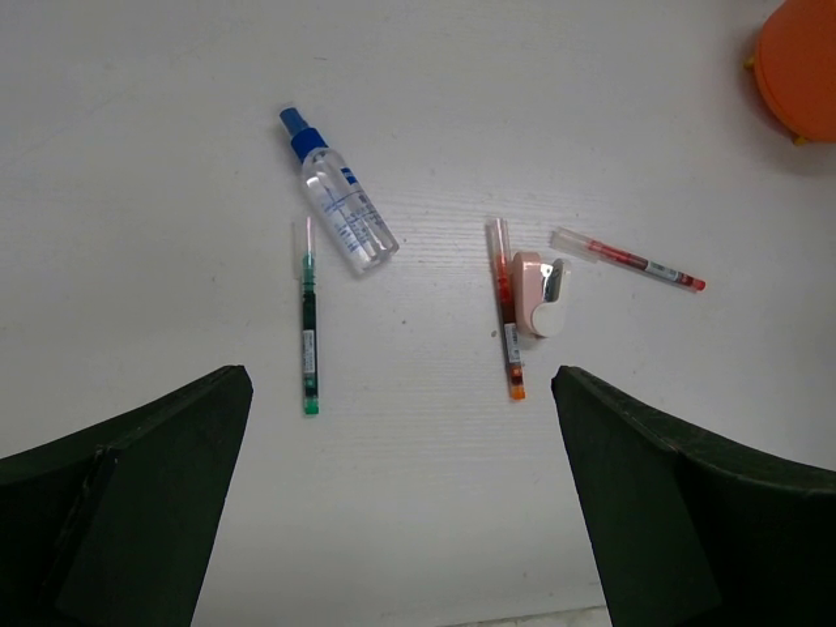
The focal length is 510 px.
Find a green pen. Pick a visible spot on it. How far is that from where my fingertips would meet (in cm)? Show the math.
Where the fingertips would meet: pixel (401, 376), depth ~ 14.9 cm
Green pen: pixel (306, 229), depth ~ 36.9 cm
Ahead = object depth - fingertip depth = 36.9 - 14.9 = 22.0 cm
Right of the fingertips ~ -7.7 cm
Down from the fingertips ~ -8.3 cm
Distance = sqrt(ahead**2 + right**2 + down**2) = sqrt(22.0**2 + (-7.7)**2 + (-8.3)**2) = 24.7 cm
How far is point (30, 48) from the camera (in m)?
0.346
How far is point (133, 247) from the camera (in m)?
0.342
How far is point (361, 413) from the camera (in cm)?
36.0
